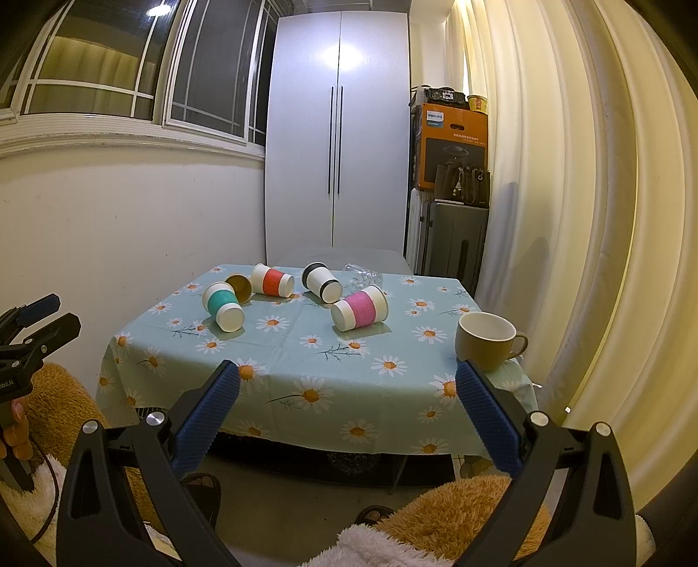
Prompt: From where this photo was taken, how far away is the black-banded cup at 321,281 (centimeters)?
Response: 59.7

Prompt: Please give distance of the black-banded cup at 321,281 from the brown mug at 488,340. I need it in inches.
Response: 14.7

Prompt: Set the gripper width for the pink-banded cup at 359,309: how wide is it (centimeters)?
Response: 6.5

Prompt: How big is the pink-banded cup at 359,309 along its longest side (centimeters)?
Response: 10.6

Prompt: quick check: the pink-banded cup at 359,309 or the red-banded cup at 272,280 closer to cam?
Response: pink-banded cup

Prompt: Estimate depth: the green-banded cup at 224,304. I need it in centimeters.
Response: 45.7

